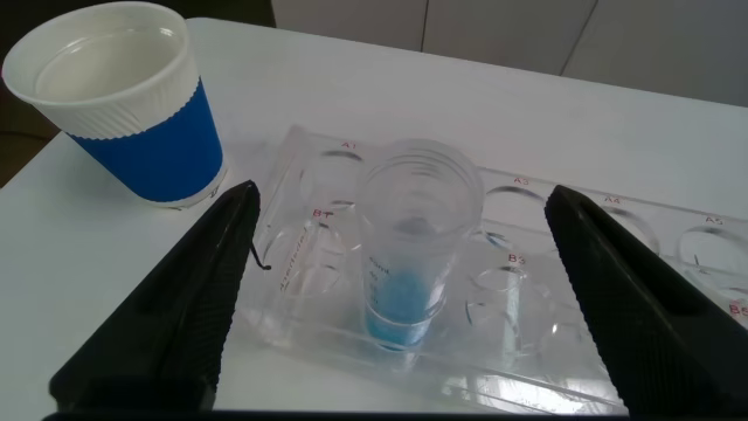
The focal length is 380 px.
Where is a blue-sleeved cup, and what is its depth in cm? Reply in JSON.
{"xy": [129, 99], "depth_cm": 15.4}
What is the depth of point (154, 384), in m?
0.06
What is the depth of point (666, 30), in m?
0.77
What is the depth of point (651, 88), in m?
0.84
